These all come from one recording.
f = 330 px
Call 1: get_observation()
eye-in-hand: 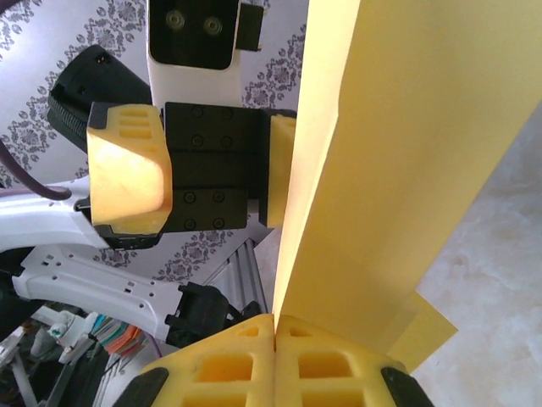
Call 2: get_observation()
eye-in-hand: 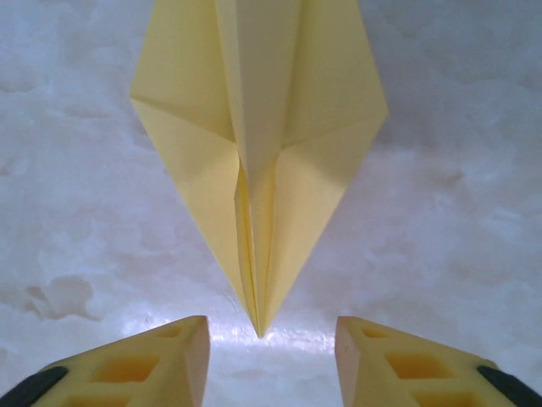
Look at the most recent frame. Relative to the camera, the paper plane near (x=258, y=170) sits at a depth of 14 centimetres.
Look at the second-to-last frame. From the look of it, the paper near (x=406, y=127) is 7 centimetres from the camera.
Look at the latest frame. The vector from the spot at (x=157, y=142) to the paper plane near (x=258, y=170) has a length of 4 centimetres.
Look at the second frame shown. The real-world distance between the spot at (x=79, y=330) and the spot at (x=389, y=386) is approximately 19 centimetres.
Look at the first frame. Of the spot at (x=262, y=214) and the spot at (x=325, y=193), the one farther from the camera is the spot at (x=262, y=214).
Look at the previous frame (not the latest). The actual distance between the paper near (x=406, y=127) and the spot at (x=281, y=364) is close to 6 centimetres.
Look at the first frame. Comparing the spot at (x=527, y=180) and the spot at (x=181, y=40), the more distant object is the spot at (x=527, y=180).
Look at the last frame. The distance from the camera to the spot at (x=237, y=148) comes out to 13 centimetres.
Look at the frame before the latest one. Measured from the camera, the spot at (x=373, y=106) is 7 centimetres away.
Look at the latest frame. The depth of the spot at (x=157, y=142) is 14 centimetres.
